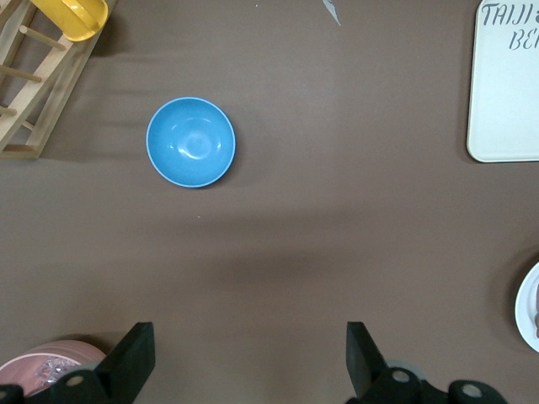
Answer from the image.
**Question:** With the blue bowl at (189, 135) as the goal, is the required motion of the pink bowl at (19, 370) to the left or to the right in the image?
**Answer:** right

**Question:** Using the pink bowl at (19, 370) as the origin, is the blue bowl at (189, 135) up or down along the image's vertical axis?
**Answer:** up

**Question:** Estimate the width of the blue bowl at (189, 135): is it below 10 inches?
**Answer:** yes

